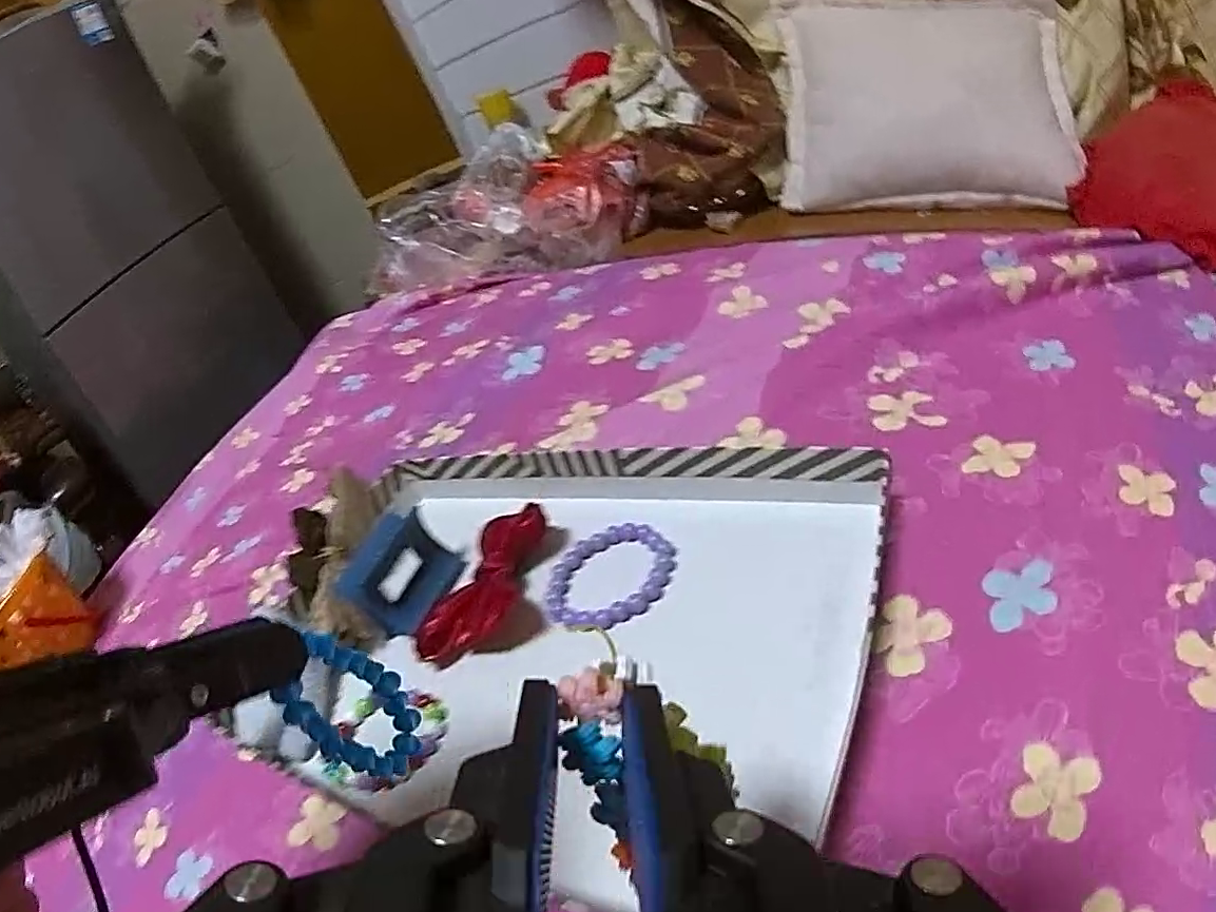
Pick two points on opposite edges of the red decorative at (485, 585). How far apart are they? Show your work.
True span ≈ 10.1 cm
Opposite edges: (434, 663), (538, 507)
Span in the image = √((538 − 434)² + (663 − 507)²) = 187 px
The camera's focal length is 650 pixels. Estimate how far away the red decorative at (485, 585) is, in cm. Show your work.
Depth = focal length × true span / span in the image = 650 × 10.1 / 187 = 35.1 cm
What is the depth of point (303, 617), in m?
0.385
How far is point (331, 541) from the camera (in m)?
0.381
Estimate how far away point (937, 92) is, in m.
0.567
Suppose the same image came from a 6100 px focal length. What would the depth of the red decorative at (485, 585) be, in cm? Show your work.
Depth = focal length × true span / span in the image = 6100 × 10.1 / 187 = 329.5 cm
